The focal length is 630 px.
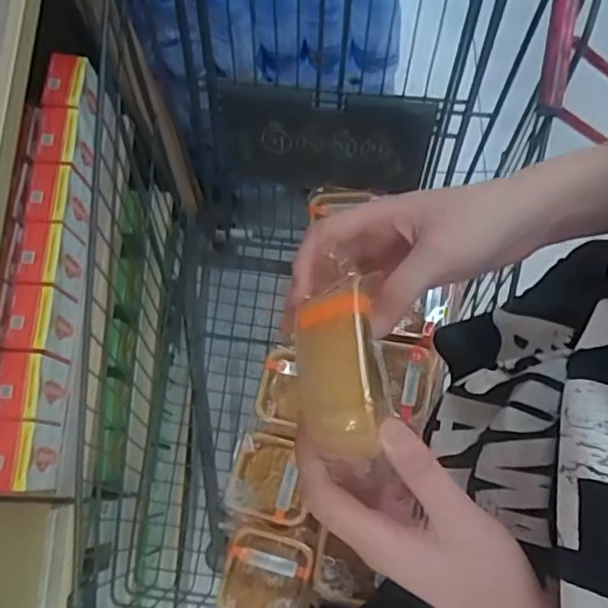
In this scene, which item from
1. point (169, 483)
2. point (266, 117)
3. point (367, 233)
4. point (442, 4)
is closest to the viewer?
point (367, 233)

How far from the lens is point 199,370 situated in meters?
0.931

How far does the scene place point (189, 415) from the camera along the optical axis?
902 millimetres

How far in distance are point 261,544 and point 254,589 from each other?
0.045 m

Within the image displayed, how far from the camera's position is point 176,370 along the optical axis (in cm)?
91.7

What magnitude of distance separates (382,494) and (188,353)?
0.645 meters

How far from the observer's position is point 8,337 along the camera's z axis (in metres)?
0.616

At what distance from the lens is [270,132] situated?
773 millimetres

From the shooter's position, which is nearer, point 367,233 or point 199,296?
point 367,233

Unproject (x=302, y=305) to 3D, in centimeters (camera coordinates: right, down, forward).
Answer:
(-0.1, 0.1, 32.2)

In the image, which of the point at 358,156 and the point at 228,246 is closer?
the point at 358,156

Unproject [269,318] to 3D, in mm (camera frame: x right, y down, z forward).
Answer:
(-53, 22, 959)

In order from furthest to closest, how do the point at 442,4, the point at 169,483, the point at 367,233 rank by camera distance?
1. the point at 169,483
2. the point at 442,4
3. the point at 367,233

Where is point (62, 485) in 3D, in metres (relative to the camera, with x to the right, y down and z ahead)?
(-0.247, 0.186, 0.640)

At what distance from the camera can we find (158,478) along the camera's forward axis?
0.865 m

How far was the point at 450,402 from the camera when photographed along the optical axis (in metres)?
0.447

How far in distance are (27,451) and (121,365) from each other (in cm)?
27.4

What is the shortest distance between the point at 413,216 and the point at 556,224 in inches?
3.00

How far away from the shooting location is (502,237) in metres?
0.327

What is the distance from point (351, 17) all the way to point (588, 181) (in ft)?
2.000

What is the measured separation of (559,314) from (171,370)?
2.093 feet

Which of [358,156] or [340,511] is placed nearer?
[340,511]

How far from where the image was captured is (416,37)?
25.84 inches
